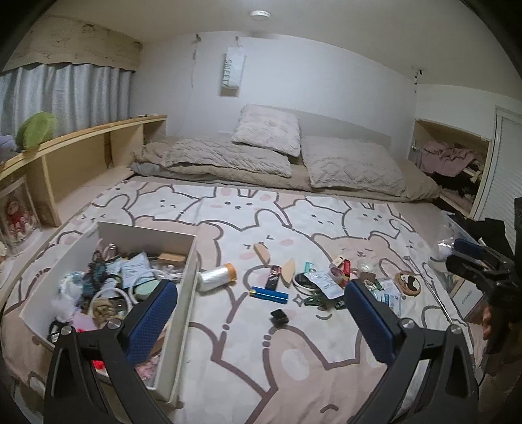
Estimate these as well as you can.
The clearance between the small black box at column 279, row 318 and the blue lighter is 4 centimeters.
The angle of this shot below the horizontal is 27°.
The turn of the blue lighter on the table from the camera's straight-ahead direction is 81°.
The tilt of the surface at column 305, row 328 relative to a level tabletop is 0°.
